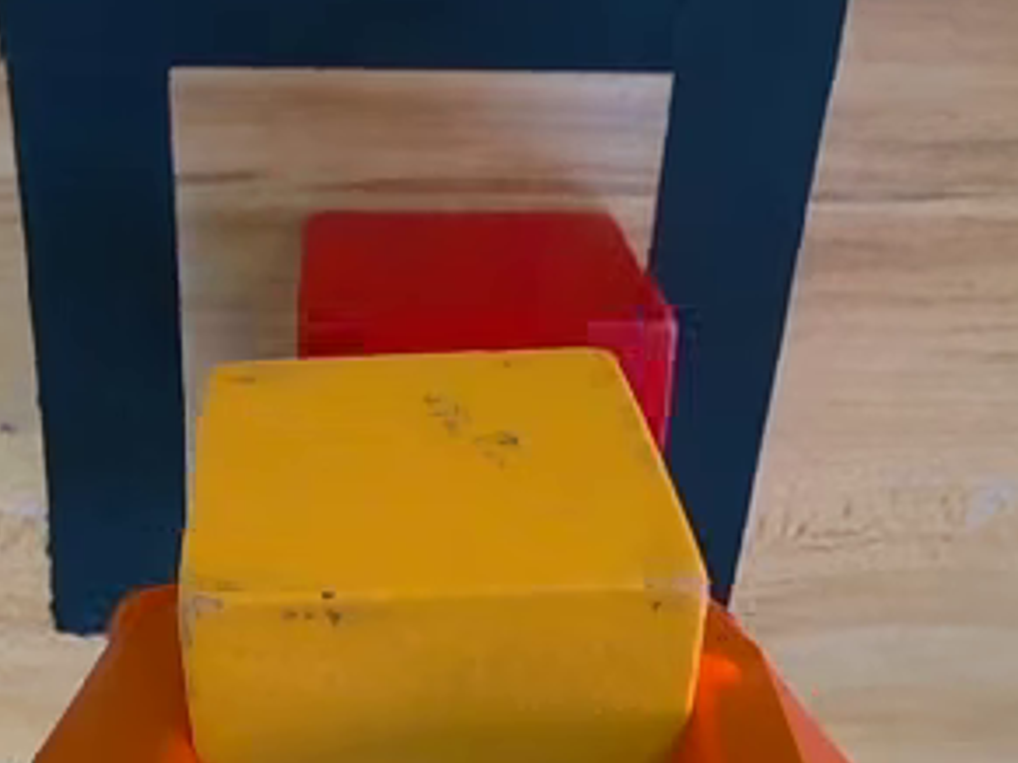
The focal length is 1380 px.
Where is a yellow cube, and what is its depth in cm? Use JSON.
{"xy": [446, 579], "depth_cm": 11.1}
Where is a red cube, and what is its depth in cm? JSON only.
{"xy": [390, 281], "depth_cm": 15.6}
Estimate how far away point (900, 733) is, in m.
0.22
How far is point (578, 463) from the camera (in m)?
0.12
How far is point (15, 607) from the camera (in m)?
0.21
